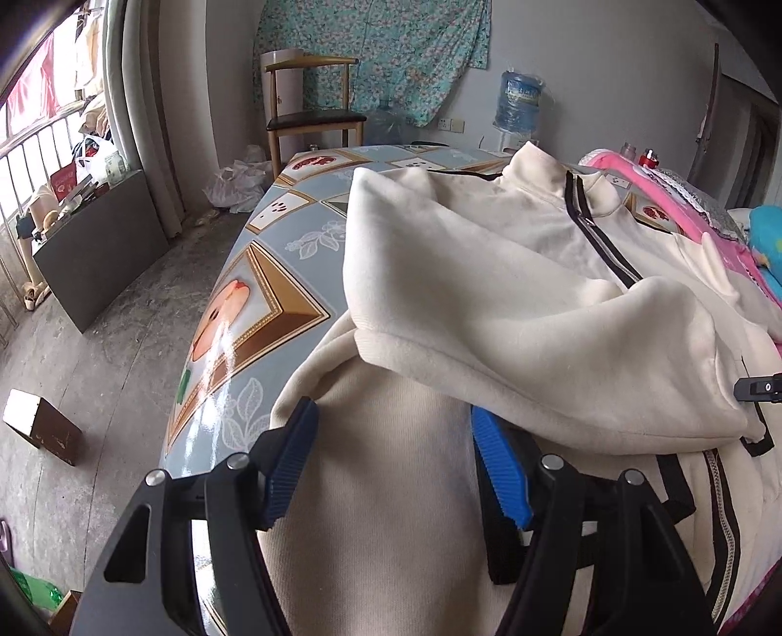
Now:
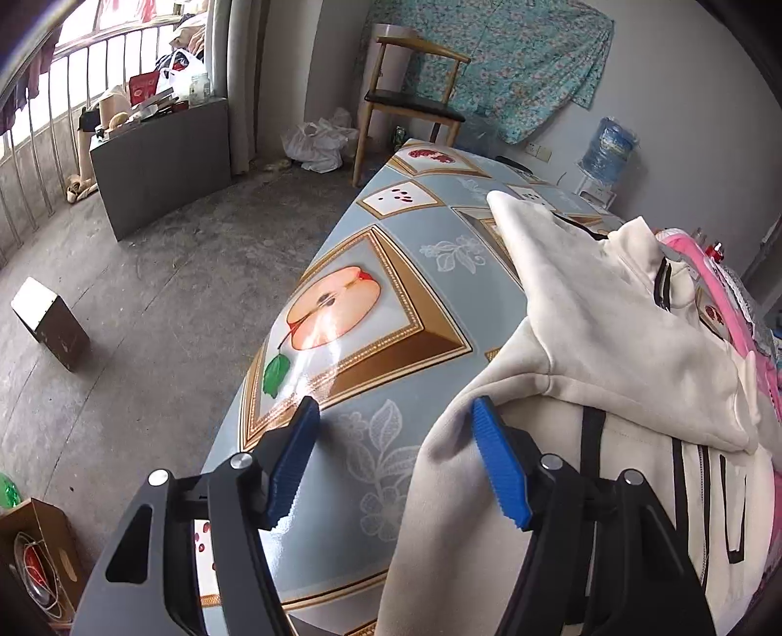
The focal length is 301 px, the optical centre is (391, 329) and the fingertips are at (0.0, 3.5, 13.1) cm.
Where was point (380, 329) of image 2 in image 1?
[246, 323]
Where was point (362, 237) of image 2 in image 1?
[243, 254]
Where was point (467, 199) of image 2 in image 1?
[341, 189]
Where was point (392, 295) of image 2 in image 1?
[259, 292]
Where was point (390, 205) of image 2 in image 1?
[267, 219]
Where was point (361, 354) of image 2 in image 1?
[232, 347]
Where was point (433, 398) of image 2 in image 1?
[290, 367]
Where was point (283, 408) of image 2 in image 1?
[184, 409]
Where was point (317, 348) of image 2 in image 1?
[205, 354]
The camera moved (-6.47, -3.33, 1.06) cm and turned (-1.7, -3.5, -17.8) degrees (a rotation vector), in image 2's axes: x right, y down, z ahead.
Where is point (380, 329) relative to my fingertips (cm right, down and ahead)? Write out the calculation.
Same point in image 1: (246, 323)
Lens distortion: too large to triangulate
Depth by eye ≈ 16.1 cm
Right of the camera = (x - centre x) × depth / focal length = (380 - 391) × 16.1 / 301 = -0.6 cm
Down from the camera = (y - centre y) × depth / focal length = (329 - 329) × 16.1 / 301 = 0.0 cm
From the fingertips = (right, down, depth) - fingertips = (-0.6, 0.0, 16.1) - (0.0, 3.5, 13.1) = (-0.6, -3.5, 3.0) cm
Between the fingers? no
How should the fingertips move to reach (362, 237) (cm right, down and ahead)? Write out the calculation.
Same point in image 1: (243, 254)
Lens distortion: too large to triangulate
Depth by eye ≈ 22.6 cm
Right of the camera ≈ -2.2 cm
Down from the camera ≈ -7.2 cm
From the fingertips = (right, down, depth) - fingertips = (-2.2, -7.2, 22.6) - (0.0, 3.5, 13.1) = (-2.2, -10.7, 9.5) cm
Between the fingers? no
